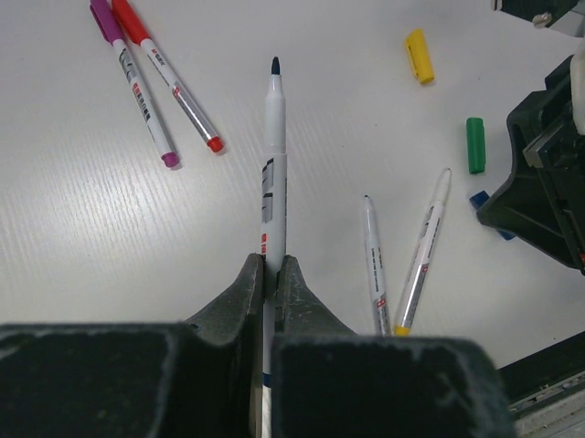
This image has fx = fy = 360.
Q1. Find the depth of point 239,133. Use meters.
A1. about 0.267 m

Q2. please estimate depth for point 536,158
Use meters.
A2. about 0.145 m

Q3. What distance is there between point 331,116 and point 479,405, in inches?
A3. about 10.3 in

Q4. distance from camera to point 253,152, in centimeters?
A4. about 26.6 cm

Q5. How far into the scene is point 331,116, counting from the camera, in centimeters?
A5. about 27.2 cm

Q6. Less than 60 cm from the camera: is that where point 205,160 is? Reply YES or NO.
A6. YES

